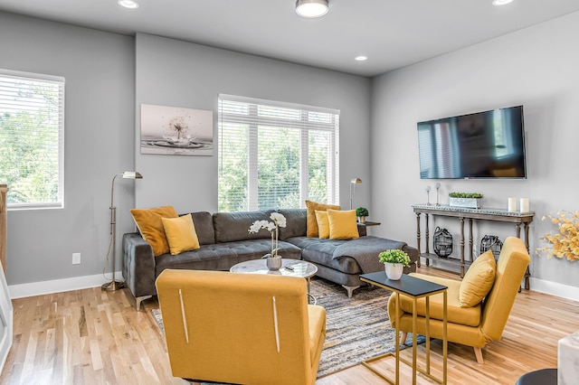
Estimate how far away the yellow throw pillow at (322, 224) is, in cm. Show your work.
Endpoints: (320, 210), (324, 238)
True span ≈ 37.9 cm
Span in pixels = sqrt((324 - 320)^2 + (238 - 210)^2) = 28 px
Focal length ≈ 360 px
Depth = focal length * true span / span in pixels = 360 * 37.9 / 28 = 487.3 cm
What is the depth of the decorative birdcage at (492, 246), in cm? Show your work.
Endpoints: (485, 235), (496, 261)
True span ≈ 34.5 cm
Span in pixels = sqrt((496 - 485)^2 + (261 - 235)^2) = 28 px
Depth = focal length * true span / span in pixels = 360 * 34.5 / 28 = 443.6 cm
